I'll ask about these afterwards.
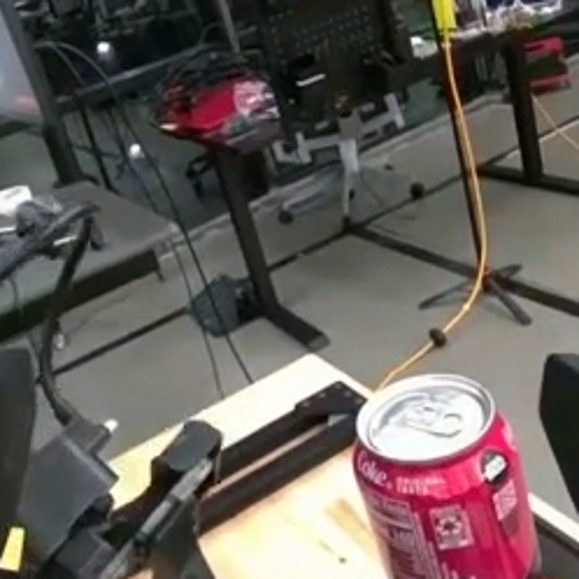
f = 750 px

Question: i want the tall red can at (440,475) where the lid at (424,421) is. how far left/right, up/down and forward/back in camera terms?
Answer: 0.1 cm to the left, 1.5 cm up, 2.0 cm forward

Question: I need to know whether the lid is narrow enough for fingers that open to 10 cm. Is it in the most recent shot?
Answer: Yes

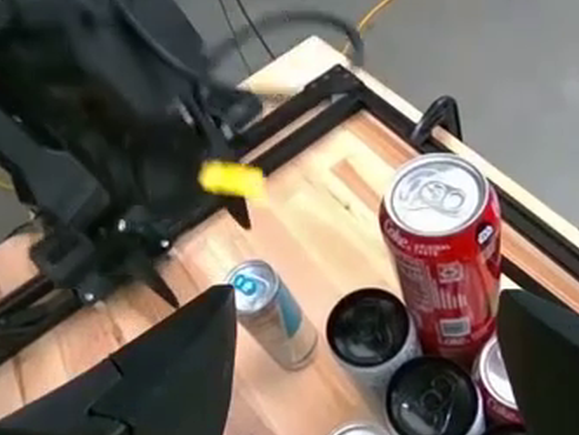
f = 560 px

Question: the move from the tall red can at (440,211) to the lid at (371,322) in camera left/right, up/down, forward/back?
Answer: 3.0 cm to the left, 7.1 cm down, 7.4 cm forward

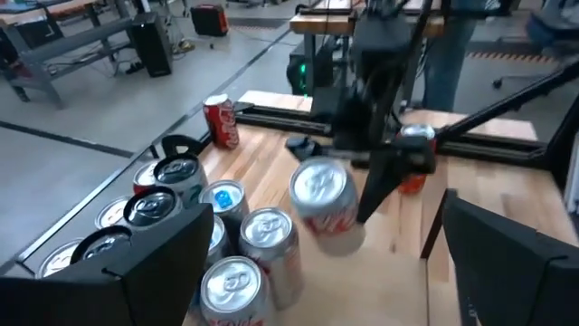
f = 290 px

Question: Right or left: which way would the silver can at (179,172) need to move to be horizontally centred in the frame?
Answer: Right

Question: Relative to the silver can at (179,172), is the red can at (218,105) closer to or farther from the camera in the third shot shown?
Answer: Farther

